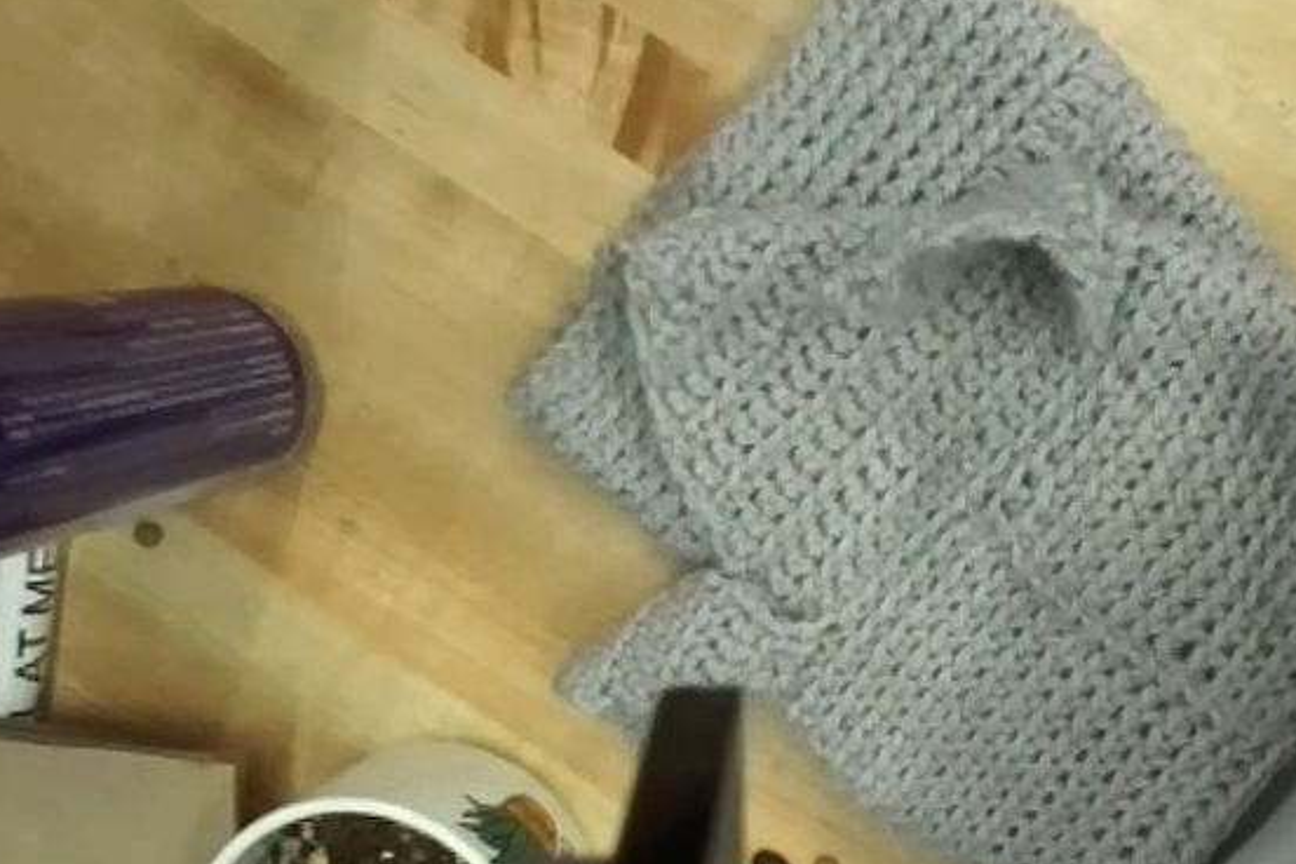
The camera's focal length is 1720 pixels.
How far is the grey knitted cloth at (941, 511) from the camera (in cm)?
37.3
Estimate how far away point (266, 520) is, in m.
0.421
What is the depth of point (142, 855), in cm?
40.7
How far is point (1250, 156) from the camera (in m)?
0.372
